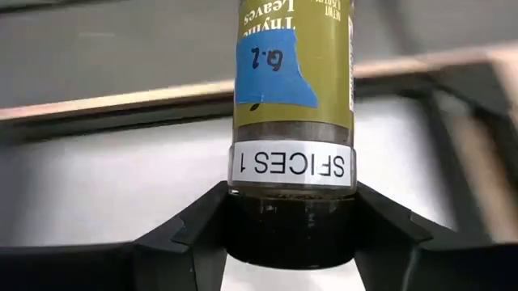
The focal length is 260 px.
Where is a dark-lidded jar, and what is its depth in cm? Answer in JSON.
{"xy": [290, 222], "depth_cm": 7.8}
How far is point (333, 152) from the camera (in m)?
0.083
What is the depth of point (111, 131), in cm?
26.6
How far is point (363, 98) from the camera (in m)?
0.253
